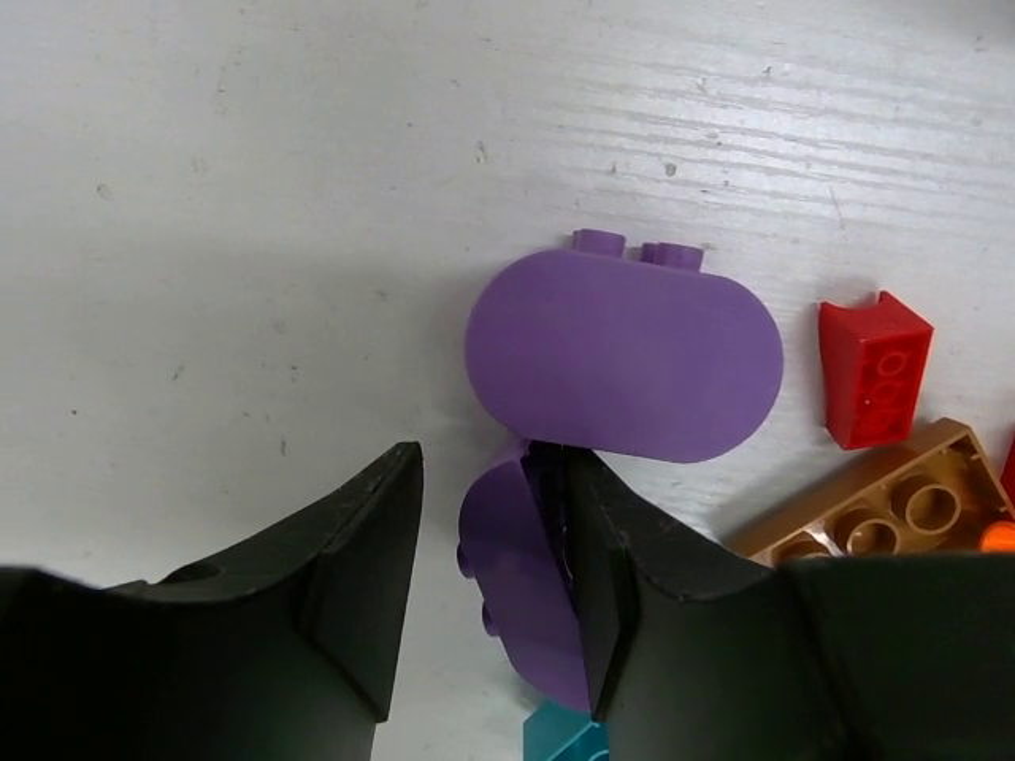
camera to the purple half-round brick seen at (651, 357) distance pls
I need it in centimeters. Return JSON.
Answer: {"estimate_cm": 12.5}
Does the purple half-round brick seen at (651, 357) measure less than 2 centimetres from side to side? Return JSON.
Answer: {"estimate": false}
What length does the purple half-round brick seen at (651, 357) have, in centimeters? Return JSON.
Answer: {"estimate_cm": 6.4}
